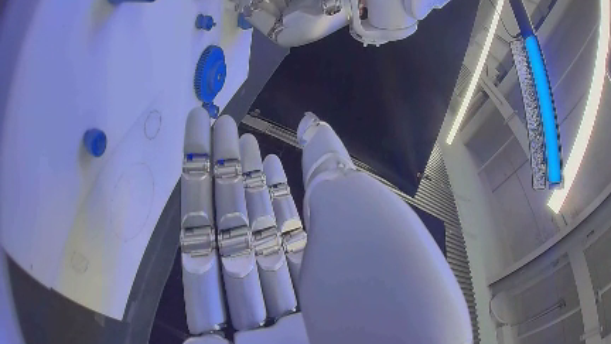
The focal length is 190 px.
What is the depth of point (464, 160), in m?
2.281
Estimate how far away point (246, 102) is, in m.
0.435
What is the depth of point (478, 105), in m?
2.578
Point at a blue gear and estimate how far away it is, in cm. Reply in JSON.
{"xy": [211, 71], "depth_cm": 19.4}
